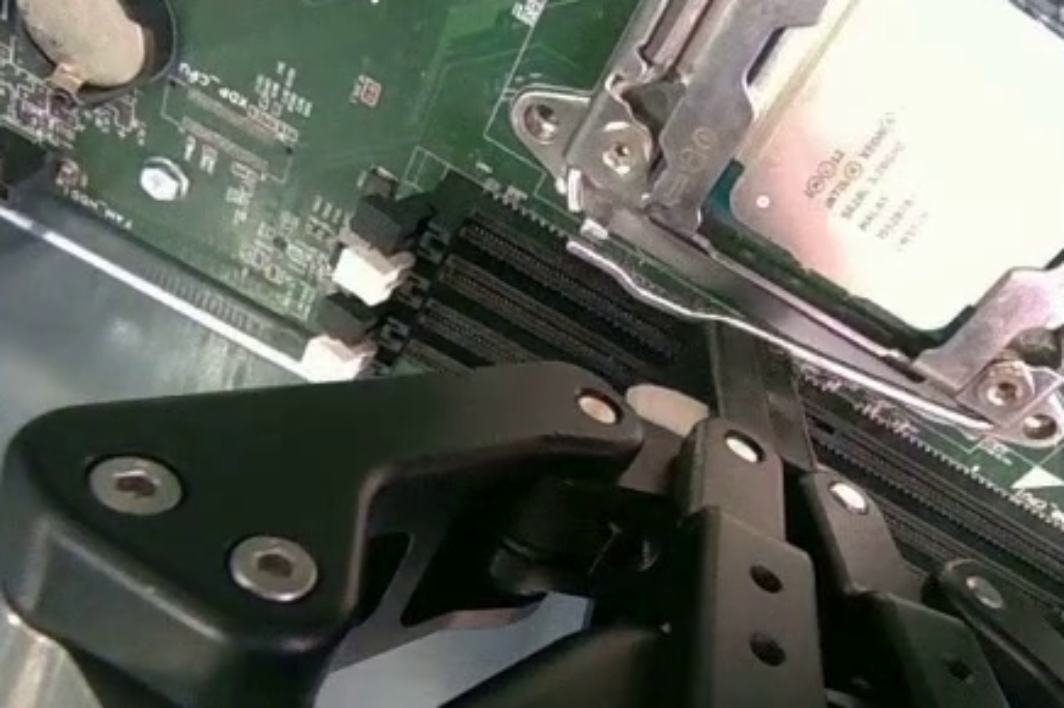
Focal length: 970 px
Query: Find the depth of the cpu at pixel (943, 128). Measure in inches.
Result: 5.0 in
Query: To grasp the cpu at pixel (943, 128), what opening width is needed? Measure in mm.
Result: 44 mm
